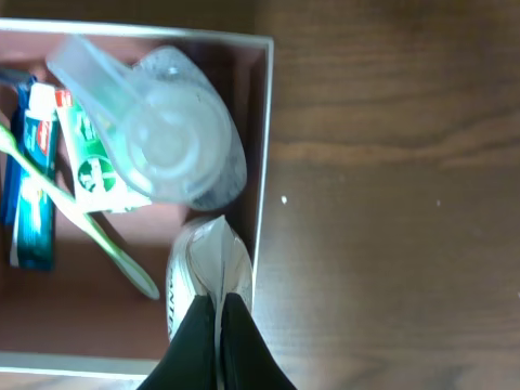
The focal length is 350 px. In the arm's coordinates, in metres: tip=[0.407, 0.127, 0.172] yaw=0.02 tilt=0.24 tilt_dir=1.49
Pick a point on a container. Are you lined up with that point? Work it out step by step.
Container: pixel (64, 321)
Going straight down, the gripper lands at: (212, 193)
Gap right in the image ≈ -0.108 m
Gap up in the image ≈ -0.086 m
Image right, in the arm's axes = (cos(yaw), sin(yaw)) = (cos(0.02), sin(0.02)) = (1.000, 0.020)
Image up, in the arm's axes = (-sin(yaw), cos(yaw)) = (-0.020, 1.000)
Move = gap right · image right + gap up · image up = -0.108 · (1.000, 0.020) + (-0.086) · (-0.020, 1.000) = (-0.106, -0.088) m
Target = tip + move = (0.407, 0.127) + (-0.106, -0.088) = (0.301, 0.039) m
Distance to move = √((-0.106)² + (-0.088)²) = 0.138 m
Lined up (within 0.02 m)? 0.138 ≥ 0.02, so no
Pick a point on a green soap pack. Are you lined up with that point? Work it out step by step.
Green soap pack: pixel (103, 194)
Going straight down, the gripper lands at: (212, 193)
Gap right in the image ≈ -0.077 m
Gap up in the image ≈ 0.006 m
Image right, in the arm's axes = (cos(yaw), sin(yaw)) = (cos(0.02), sin(0.02)) = (1.000, 0.020)
Image up, in the arm's axes = (-sin(yaw), cos(yaw)) = (-0.020, 1.000)
Move = gap right · image right + gap up · image up = -0.077 · (1.000, 0.020) + 0.006 · (-0.020, 1.000) = (-0.077, 0.004) m
Target = tip + move = (0.407, 0.127) + (-0.077, 0.004) = (0.330, 0.131) m
Distance to move = √((-0.077)² + 0.004²) = 0.077 m
Lined up (within 0.02 m)? 0.077 ≥ 0.02, so no
